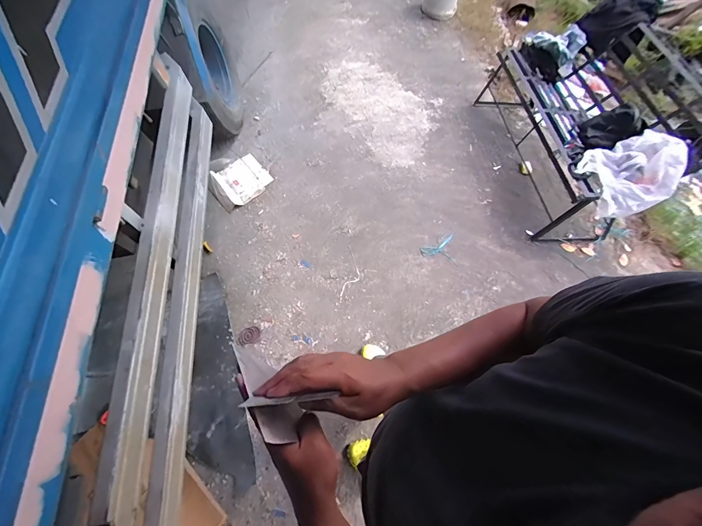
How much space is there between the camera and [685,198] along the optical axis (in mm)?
1761

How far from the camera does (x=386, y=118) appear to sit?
2.202m

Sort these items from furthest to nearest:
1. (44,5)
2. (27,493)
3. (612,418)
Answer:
1. (44,5)
2. (27,493)
3. (612,418)

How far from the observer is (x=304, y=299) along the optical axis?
5.375ft

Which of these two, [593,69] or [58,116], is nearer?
[58,116]

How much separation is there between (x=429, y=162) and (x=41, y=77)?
1.885 metres

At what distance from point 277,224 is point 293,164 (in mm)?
452

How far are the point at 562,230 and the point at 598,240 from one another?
17.8 cm

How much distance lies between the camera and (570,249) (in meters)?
1.761

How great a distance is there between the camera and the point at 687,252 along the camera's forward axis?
165.7 centimetres

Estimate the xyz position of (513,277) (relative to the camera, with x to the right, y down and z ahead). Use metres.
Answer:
(0.871, 0.078, 1.701)

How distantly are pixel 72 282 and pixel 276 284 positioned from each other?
1.063 metres

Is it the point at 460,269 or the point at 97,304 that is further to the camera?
the point at 460,269

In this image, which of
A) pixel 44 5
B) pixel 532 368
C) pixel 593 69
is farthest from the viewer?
pixel 593 69

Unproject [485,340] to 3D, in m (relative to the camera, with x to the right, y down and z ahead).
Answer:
(0.179, 0.103, 0.423)

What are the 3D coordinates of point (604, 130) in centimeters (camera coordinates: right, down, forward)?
(120.3, -62.9, 150.3)

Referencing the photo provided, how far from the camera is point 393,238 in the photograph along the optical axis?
180.4 centimetres

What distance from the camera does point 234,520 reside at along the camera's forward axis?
1.251m

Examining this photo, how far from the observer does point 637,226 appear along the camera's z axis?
1.753m

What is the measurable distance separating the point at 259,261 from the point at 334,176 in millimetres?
707

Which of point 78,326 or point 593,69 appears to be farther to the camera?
point 593,69

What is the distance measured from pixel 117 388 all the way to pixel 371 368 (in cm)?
72.8

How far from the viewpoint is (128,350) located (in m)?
0.805
